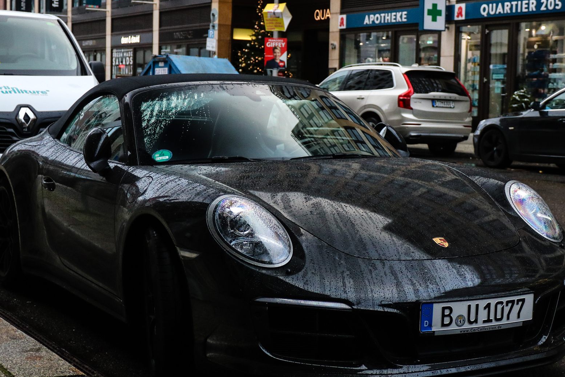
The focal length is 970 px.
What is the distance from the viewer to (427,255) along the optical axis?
11.3 ft

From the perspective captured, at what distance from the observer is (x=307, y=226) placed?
11.6 ft

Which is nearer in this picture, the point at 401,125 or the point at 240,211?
the point at 240,211

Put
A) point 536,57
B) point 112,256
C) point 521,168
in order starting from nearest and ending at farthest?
point 112,256 → point 521,168 → point 536,57

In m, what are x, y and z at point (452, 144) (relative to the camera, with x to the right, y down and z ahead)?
(3.40, -0.88, 19.37)

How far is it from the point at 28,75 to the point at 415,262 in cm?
580

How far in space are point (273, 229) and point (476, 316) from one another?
0.78 metres

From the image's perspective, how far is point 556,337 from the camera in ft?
11.9

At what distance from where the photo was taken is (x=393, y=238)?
3.52 m

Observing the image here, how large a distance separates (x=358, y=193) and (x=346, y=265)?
0.55 meters

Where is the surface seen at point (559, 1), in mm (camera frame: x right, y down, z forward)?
(6582, -4447, 22934)

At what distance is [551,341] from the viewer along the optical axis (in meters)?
3.59

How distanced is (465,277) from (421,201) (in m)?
0.51

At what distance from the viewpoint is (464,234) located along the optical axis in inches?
143

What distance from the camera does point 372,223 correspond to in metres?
3.60

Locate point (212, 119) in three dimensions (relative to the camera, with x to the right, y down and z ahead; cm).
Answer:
(-33, -32, 459)

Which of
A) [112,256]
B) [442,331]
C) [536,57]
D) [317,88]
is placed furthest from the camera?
[536,57]

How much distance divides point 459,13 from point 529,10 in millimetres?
2630

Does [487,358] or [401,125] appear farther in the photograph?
[401,125]

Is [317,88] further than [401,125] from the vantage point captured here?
No

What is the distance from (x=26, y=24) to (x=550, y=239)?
652cm

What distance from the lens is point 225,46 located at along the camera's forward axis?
3845cm

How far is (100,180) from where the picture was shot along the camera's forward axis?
4510mm
